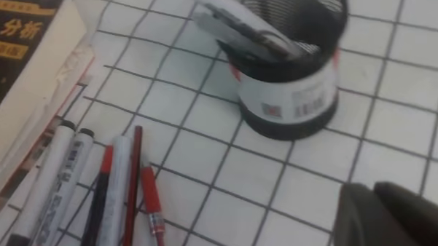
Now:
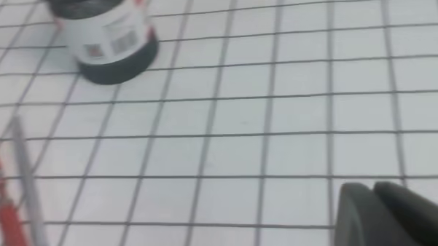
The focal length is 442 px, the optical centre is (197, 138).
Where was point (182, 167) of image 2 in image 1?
out of view
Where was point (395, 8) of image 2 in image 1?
out of view
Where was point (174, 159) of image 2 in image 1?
out of view
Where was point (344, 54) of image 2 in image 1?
out of view
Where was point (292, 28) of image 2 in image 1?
out of view
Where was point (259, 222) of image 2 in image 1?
out of view
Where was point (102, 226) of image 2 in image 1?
out of view
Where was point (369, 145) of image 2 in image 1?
out of view
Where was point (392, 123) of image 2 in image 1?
out of view
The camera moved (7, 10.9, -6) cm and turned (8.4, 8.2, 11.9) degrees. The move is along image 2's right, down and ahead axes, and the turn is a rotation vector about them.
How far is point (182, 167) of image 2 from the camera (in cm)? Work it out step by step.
Same point in image 1: out of view, so can't triangulate
Estimated depth ~ 30.7 cm
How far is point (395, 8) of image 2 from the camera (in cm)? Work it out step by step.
Same point in image 1: out of view, so can't triangulate
Estimated depth ~ 36.6 cm
